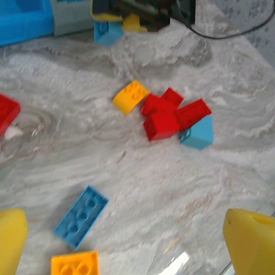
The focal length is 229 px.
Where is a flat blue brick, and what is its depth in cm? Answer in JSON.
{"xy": [81, 217], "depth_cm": 25.5}
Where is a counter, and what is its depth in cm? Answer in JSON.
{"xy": [177, 188], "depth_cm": 32.7}
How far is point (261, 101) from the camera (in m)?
0.472
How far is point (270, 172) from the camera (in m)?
0.394
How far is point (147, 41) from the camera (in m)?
0.447
